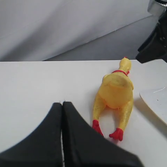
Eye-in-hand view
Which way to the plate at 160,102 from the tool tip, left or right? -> Right
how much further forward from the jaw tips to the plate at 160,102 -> 0.282m
